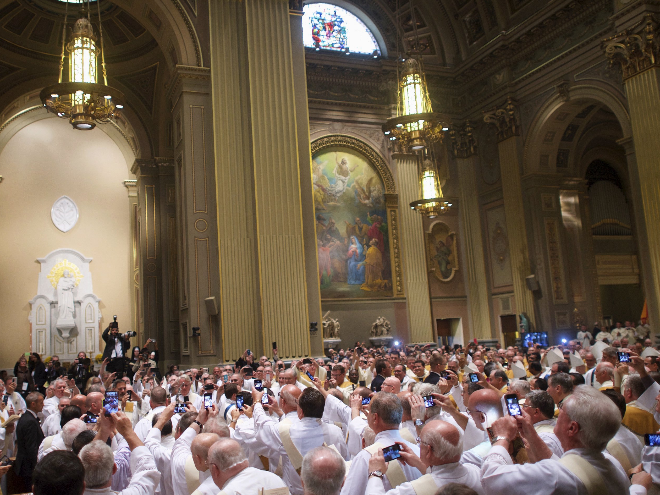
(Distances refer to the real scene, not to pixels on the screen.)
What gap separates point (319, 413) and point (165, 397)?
2010mm

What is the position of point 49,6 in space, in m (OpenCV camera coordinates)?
(-8.58, -7.37, 18.49)

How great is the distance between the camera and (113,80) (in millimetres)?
19511

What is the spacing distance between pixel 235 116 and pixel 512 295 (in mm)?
11866

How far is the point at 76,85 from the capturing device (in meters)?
9.96

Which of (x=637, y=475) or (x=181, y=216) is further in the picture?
(x=181, y=216)

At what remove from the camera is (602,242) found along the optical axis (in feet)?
89.3

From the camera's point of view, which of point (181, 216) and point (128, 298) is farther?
point (128, 298)

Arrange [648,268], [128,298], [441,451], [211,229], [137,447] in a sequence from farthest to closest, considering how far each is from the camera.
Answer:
[128,298] → [648,268] → [211,229] → [137,447] → [441,451]

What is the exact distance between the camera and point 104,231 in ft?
82.2

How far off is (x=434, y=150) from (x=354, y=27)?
211 inches

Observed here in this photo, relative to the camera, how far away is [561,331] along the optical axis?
20.3 meters

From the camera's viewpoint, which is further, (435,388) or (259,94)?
(259,94)

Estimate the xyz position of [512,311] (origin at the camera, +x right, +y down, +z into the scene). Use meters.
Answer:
(6.01, 2.12, 21.28)

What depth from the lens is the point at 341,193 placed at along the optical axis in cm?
2159

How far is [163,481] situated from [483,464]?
2453 millimetres

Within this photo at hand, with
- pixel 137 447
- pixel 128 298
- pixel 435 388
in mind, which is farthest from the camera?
pixel 128 298

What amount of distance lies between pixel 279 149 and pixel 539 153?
10.5m

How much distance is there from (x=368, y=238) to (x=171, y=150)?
23.9 feet

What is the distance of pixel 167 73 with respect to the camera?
18700 mm

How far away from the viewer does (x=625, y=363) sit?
25.0 ft

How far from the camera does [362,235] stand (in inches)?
854

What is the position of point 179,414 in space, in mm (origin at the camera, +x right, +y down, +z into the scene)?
(-1333, 1474, 5420)
